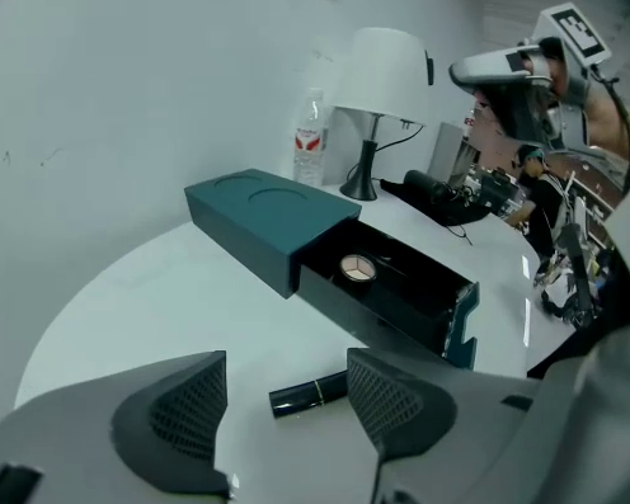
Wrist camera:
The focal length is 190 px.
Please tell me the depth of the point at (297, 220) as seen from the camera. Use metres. 0.219
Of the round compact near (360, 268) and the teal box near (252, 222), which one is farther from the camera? round compact
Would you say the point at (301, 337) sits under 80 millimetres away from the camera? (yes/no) No.
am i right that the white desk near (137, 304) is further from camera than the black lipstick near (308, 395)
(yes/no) Yes.
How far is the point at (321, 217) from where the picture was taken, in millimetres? 230
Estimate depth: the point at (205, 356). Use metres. 0.072
